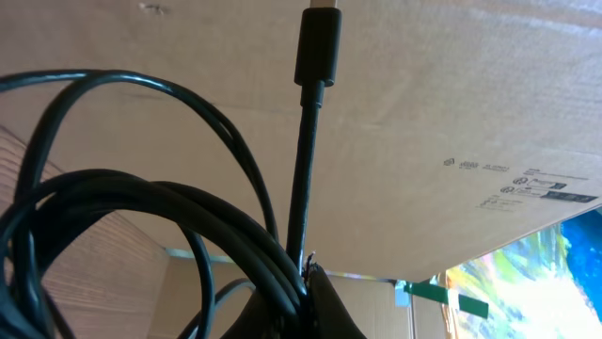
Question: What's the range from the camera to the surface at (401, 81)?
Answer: 0.250m from the camera.

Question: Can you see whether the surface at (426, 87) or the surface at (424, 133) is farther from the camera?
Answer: The surface at (424, 133) is more distant.

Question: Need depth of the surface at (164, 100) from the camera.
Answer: The depth is 0.292m.

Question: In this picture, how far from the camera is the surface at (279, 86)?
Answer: The surface at (279, 86) sits about 0.266m away.

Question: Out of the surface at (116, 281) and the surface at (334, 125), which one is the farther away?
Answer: The surface at (116, 281).

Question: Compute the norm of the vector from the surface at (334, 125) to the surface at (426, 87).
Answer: 0.094m or so.

